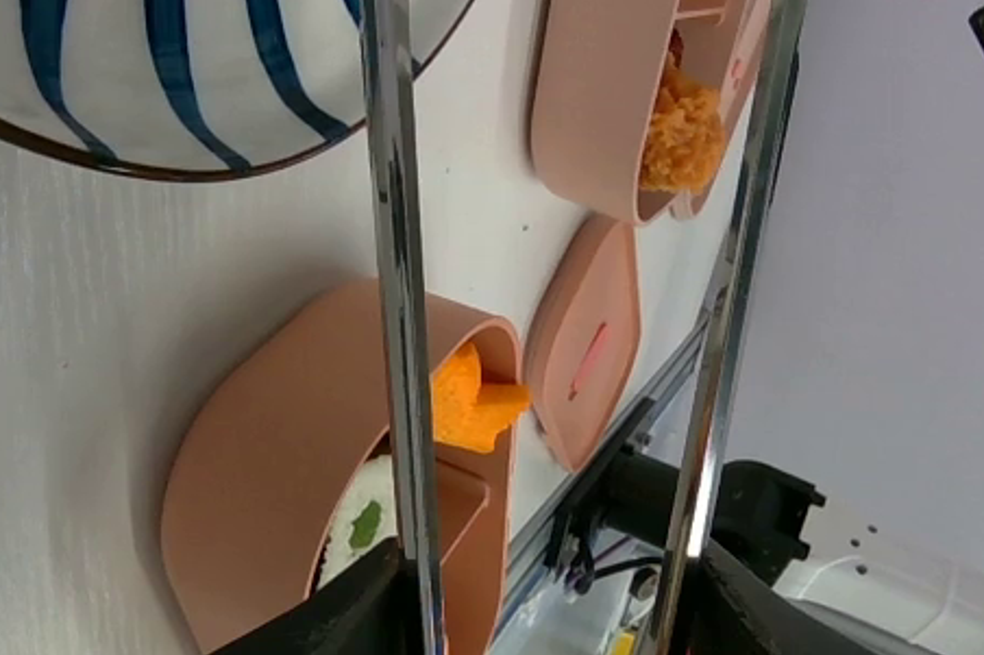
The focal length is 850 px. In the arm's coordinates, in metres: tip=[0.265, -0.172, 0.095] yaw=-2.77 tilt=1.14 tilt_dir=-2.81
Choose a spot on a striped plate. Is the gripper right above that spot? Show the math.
Striped plate: pixel (188, 53)
Going straight down, the gripper lands at: (163, 405)
Error right in the image: about 0.026 m
Error up in the image: about 0.064 m
Image right, in the arm's axes = (cos(yaw), sin(yaw)) = (cos(-2.77), sin(-2.77)) = (-0.932, -0.363)
Image up, in the arm's axes = (-sin(yaw), cos(yaw)) = (0.363, -0.932)
Move = error right * image right + error up * image up = 0.026 * (-0.932, -0.363) + 0.064 * (0.363, -0.932) = (-0.001, -0.069) m
New position = tip + move = (0.265, -0.172) + (-0.001, -0.069) = (0.264, -0.241) m
Length of the move = sqrt((-0.001)^2 + (-0.069)^2) = 0.069 m
Lined up (within 0.02 m)? 0.069 >= 0.02, so no
